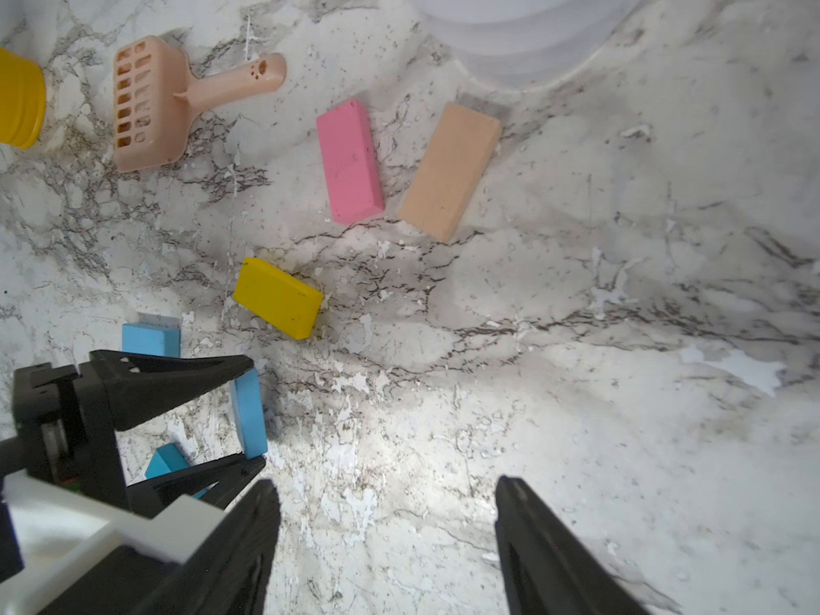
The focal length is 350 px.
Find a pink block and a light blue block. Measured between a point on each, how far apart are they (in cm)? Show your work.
Pink block: pixel (354, 195), depth ≈ 20.0 cm
Light blue block: pixel (245, 387), depth ≈ 20.5 cm
Gap in the image plane ≈ 12.4 cm
Depth gap = 20.5 - 20.0 = 0.5 cm
Total distance = √(gap in the image plane² + depth gap²) = √(12.4² + 0.5²) = 12.4 cm
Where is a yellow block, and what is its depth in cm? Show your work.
Pixel: (279, 298)
Opposite edges: (264, 320), (289, 275)
Size in pixels = √((289 - 264)² + (320 - 275)²) = 51 px
Real size ≈ 3.4 cm
Distance = focal length · real size / size in pixels = 350 · 3.4 / 51 = 23.3 cm
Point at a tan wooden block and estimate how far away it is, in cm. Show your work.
Pixel: (467, 133)
Opposite edges: (423, 159), (477, 183)
Size in pixels = √((477 - 423)² + (183 - 159)²) = 59 px
Real size ≈ 3.1 cm
Distance = focal length · real size / size in pixels = 350 · 3.1 / 59 = 18.4 cm
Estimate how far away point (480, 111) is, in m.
0.185
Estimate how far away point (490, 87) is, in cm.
18.2
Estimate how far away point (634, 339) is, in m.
0.158
